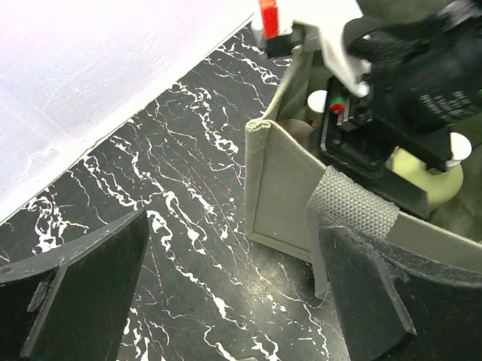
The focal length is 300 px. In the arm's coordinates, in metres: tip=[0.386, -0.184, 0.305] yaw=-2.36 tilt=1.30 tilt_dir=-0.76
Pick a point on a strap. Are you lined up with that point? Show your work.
Strap: at (350, 204)
Going straight down, the gripper lands at: (254, 282)
Offset right in the image ≈ 0.059 m
Offset up in the image ≈ 0.006 m
Image right, in the arm's axes = (cos(yaw), sin(yaw)) = (cos(-2.36), sin(-2.36)) = (-0.710, -0.704)
Image up, in the arm's axes = (-sin(yaw), cos(yaw)) = (0.704, -0.710)
Move = offset right × image right + offset up × image up = 0.059 × (-0.710, -0.704) + 0.006 × (0.704, -0.710) = (-0.038, -0.046) m
New position = tip + move = (0.386, -0.184) + (-0.038, -0.046) = (0.348, -0.230) m
Length of the move = √((-0.038)² + (-0.046)²) = 0.060 m
Lined up (within 0.02 m)? 0.060 ≥ 0.02, so no
